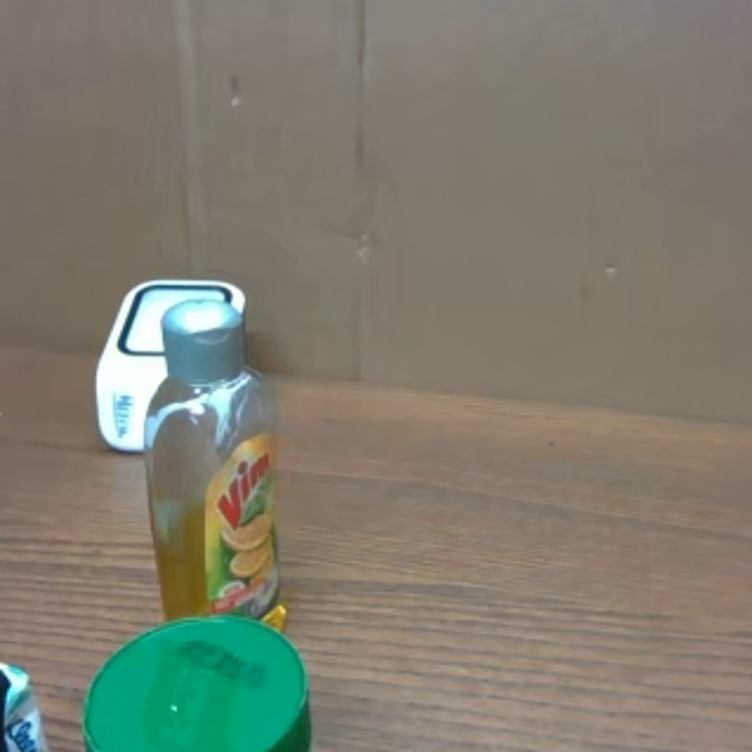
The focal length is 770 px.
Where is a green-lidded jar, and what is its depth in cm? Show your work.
Position in the image: (194, 717)
Endpoints: (86, 733), (309, 733)
Apparent size = 309 - 86 = 223 px
True size ≈ 6.2 cm
Depth = focal length × true size / apparent size = 770 × 6.2 / 223 = 21.4 cm
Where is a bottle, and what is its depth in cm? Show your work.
Position in the image: (210, 416)
Endpoints: (148, 468), (275, 462)
Apparent size = √((275 - 148)² + (468 - 462)²) = 127 px
True size ≈ 5.1 cm
Depth = focal length × true size / apparent size = 770 × 5.1 / 127 = 30.9 cm
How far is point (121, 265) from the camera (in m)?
0.670
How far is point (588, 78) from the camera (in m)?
0.532
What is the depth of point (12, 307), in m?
0.714
